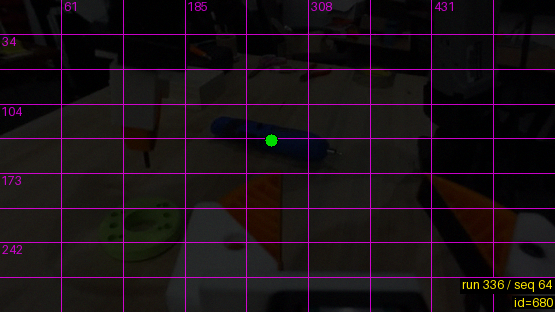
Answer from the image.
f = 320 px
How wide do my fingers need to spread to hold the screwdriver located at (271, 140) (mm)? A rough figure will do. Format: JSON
{"value_mm": 46}
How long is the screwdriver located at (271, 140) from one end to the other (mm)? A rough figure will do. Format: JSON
{"value_mm": 223}
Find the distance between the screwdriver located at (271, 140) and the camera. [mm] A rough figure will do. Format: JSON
{"value_mm": 501}
